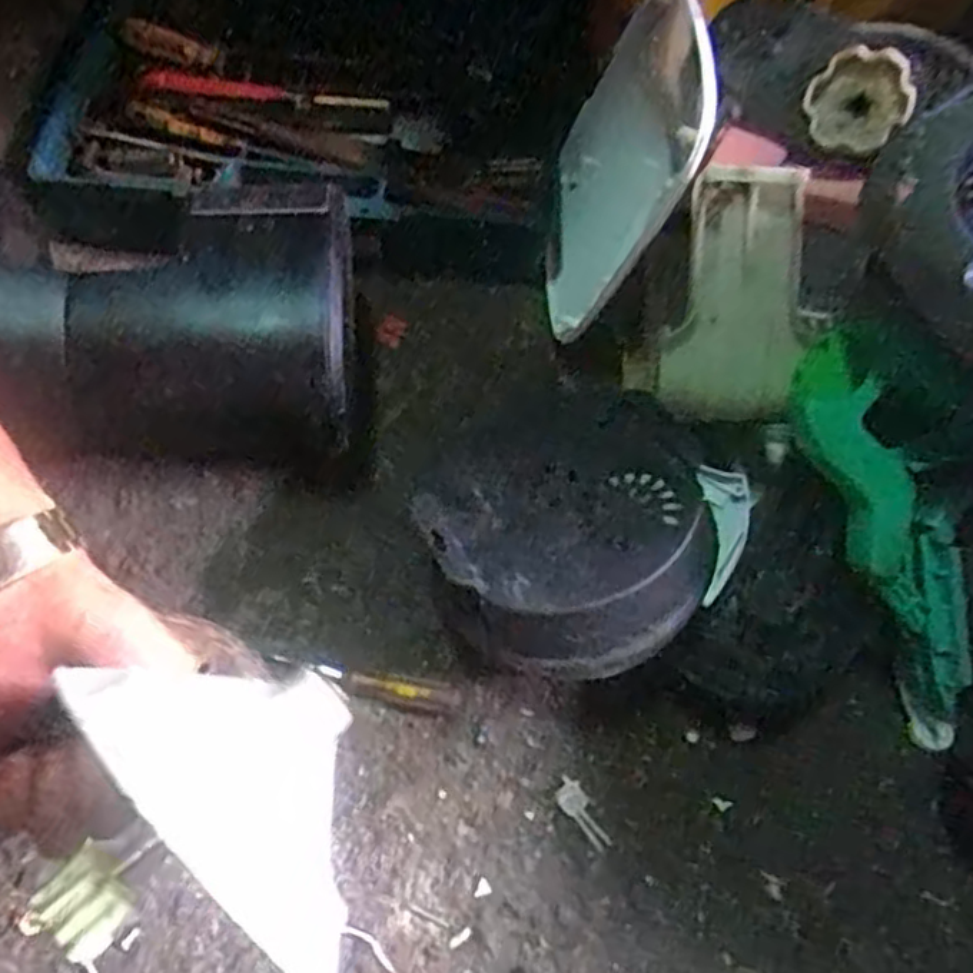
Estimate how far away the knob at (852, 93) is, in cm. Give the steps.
Edge pixels: (801, 100), (916, 100)
Physical size ≈ 6.6 cm
Size in the image = 916 − 801 = 115 px
Focal length ≈ 880 px
Depth = focal length × physical size / size in the image = 880 × 6.6 / 115 = 50.5 cm
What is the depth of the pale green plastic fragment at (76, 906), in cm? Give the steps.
Edge pixels: (118, 858), (57, 946)
Physical size ≈ 3.3 cm
Size in the image = √((118 − 57)² + (946 − 858)²) = 107 px
Depth = focal length × physical size / size in the image = 880 × 3.3 / 107 = 27.1 cm
